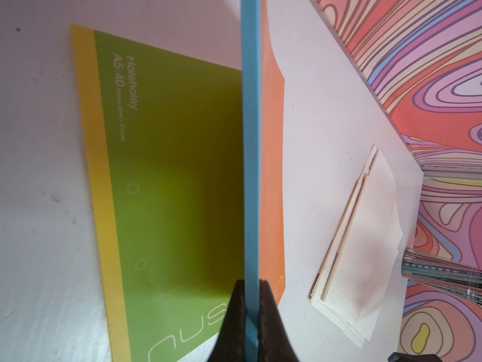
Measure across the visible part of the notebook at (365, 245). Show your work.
True size ≈ 28.9 cm
Edges: (336, 324), (392, 174)
Size in the image = √((392 − 336)² + (324 − 174)²) = 160 px
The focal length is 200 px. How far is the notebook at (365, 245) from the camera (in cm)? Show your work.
Depth = focal length × true size / size in the image = 200 × 28.9 / 160 = 36.1 cm
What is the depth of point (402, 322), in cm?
68.9
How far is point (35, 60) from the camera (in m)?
0.101
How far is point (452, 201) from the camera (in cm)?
67.3
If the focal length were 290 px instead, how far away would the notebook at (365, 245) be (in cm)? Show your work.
Depth = focal length × true size / size in the image = 290 × 28.9 / 160 = 52.4 cm
